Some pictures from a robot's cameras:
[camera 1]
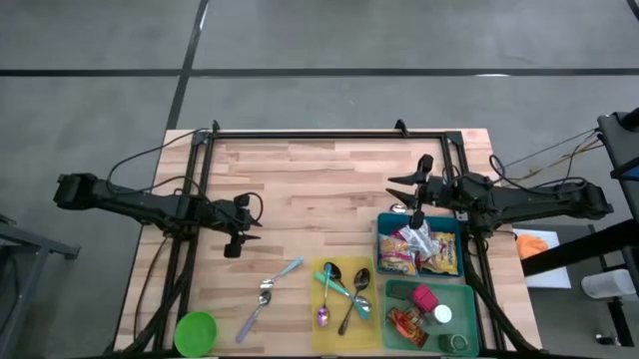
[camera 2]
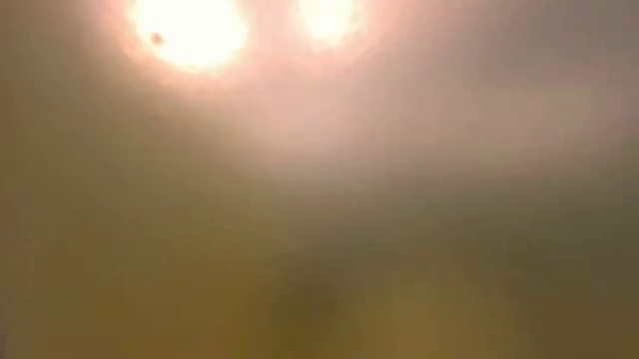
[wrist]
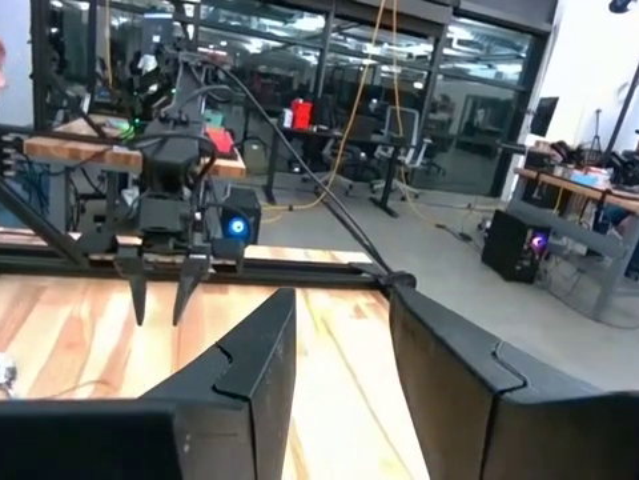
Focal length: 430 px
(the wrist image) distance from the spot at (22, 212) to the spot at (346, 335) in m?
0.49 m
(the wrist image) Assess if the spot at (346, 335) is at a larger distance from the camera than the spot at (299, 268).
nope
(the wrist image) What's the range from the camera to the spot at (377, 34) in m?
4.70 m
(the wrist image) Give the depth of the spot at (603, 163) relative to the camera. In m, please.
3.55 m
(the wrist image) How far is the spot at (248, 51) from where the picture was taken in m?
4.58 m
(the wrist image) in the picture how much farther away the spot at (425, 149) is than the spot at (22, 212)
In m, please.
4.73 m
